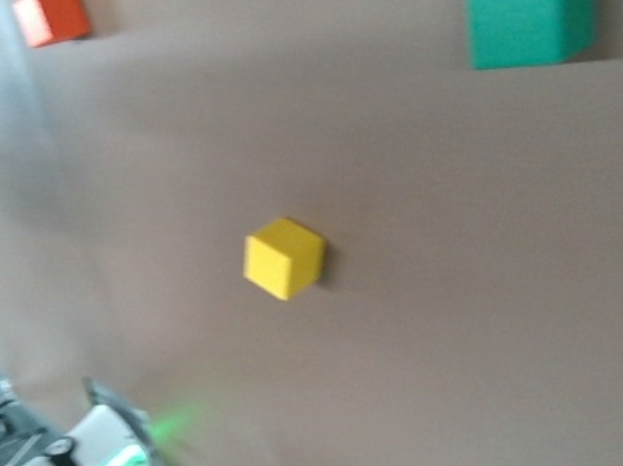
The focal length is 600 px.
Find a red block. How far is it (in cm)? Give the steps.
Location: (51, 16)
Endpoints: (21, 25), (82, 5)
Span in the image = sqrt((82 - 21)^2 + (25 - 5)^2) = 64 px
Actual span ≈ 6.9 cm
Distance from the camera = focal length * actual span / span in the image = 600 * 6.9 / 64 = 64.7 cm
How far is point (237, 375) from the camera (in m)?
0.750
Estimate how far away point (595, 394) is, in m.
0.423
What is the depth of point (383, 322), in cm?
53.8
